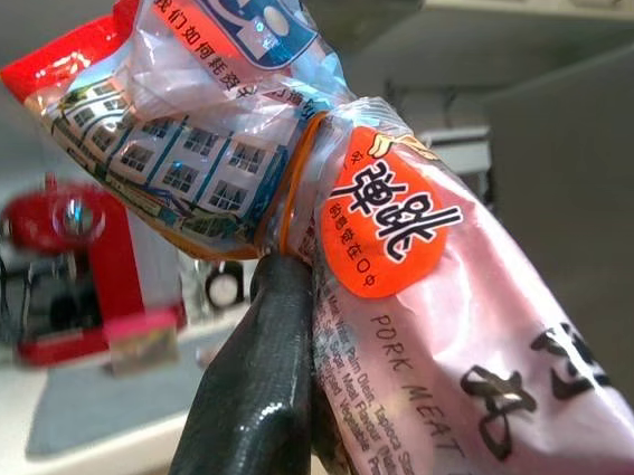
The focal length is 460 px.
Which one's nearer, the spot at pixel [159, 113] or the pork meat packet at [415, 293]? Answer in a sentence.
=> Of the spot at pixel [159, 113] and the pork meat packet at [415, 293], the lower depth value goes to the pork meat packet at [415, 293].
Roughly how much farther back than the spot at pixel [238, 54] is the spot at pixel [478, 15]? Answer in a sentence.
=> The distance from the camera to the spot at pixel [478, 15] exceeds that to the spot at pixel [238, 54] by 35.1 in.
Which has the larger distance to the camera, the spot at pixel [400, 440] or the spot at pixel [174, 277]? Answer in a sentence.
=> Measured from the camera, the farther of the spot at pixel [400, 440] and the spot at pixel [174, 277] is the spot at pixel [174, 277].
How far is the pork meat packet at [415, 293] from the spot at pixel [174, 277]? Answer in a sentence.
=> The vector from the pork meat packet at [415, 293] to the spot at pixel [174, 277] has a length of 32.1 in.
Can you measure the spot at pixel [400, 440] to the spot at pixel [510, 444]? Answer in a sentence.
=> The actual distance between the spot at pixel [400, 440] and the spot at pixel [510, 444] is close to 0.6 in.
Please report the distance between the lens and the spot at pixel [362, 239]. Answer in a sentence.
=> Seen from the camera, the spot at pixel [362, 239] lies at a depth of 2.6 in.
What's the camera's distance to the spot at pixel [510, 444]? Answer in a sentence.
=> Looking through the camera, the spot at pixel [510, 444] is about 2.4 in away.
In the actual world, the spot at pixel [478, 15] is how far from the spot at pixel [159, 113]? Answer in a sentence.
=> The estimated distance from the spot at pixel [159, 113] to the spot at pixel [478, 15] is 42.5 in.
